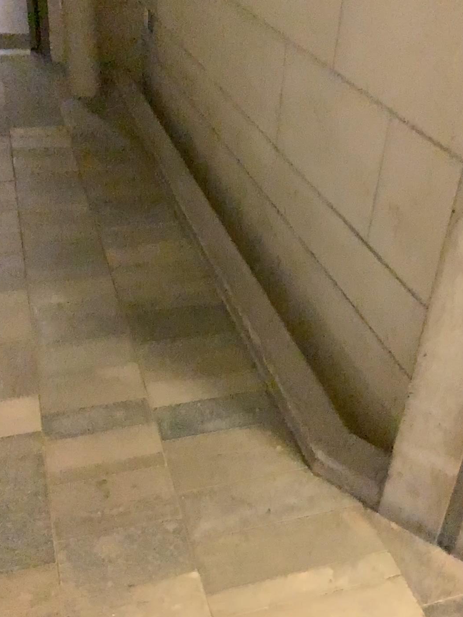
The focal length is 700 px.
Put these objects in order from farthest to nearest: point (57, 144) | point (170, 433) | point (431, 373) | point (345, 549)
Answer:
point (57, 144)
point (170, 433)
point (345, 549)
point (431, 373)

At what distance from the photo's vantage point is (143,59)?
15.0 feet

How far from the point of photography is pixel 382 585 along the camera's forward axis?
1616 mm

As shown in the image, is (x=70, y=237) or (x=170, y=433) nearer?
(x=170, y=433)

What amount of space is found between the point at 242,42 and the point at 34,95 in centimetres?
200

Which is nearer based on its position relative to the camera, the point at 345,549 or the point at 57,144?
the point at 345,549

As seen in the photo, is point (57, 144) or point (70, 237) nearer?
point (70, 237)

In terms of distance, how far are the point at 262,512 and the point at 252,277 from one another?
1.30m

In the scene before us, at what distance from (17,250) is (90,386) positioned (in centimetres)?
89

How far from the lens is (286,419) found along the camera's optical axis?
200 cm

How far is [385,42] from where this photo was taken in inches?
70.3

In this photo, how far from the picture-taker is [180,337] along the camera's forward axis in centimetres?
234

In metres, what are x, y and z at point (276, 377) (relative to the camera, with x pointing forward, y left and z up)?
(2.12, -0.13, -0.20)

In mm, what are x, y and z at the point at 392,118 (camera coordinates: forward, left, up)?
(1804, -419, 495)

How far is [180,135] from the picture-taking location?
4.04 meters

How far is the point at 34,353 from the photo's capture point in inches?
87.6

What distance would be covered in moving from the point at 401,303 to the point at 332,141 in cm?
60

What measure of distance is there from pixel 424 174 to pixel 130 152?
7.48 feet

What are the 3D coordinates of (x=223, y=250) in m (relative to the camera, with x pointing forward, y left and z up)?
(2.73, 0.03, 0.22)

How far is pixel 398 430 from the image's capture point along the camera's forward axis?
1.63 metres

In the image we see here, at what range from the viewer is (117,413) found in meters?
2.03

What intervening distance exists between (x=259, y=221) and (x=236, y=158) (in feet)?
1.17

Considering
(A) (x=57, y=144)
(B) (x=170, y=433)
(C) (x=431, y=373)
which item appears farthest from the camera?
(A) (x=57, y=144)
